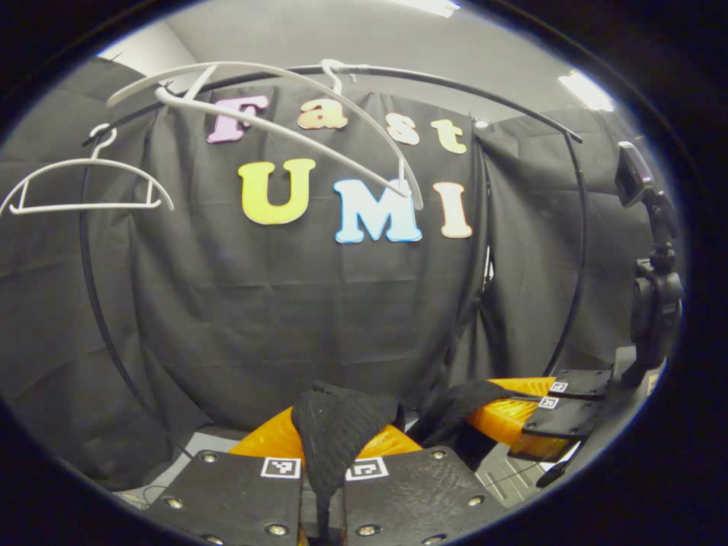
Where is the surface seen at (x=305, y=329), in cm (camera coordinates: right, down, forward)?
(-23.0, 25.7, 92.2)

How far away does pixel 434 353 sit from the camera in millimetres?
1125

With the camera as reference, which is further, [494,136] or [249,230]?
[494,136]

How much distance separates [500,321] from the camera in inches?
39.98

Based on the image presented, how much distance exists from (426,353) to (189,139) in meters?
1.65

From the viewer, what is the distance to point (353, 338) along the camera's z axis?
975 mm

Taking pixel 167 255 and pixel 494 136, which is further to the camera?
pixel 494 136

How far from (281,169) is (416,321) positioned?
958 millimetres

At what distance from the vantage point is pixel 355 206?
98.3 centimetres

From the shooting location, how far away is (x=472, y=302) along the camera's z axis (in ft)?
3.69

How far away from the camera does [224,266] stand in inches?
32.90

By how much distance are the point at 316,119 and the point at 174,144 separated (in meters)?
0.72

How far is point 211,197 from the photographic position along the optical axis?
0.81 metres

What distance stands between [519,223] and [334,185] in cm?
91.4

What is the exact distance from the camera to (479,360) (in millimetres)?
1057

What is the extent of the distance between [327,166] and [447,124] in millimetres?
804

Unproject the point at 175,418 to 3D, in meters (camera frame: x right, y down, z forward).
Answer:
(-0.868, 0.817, 0.694)

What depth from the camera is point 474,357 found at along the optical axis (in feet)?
3.59

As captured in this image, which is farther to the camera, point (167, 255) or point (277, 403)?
point (277, 403)

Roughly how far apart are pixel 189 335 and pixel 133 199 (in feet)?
2.50

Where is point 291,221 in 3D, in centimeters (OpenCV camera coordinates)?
(-28.3, -23.4, 91.4)
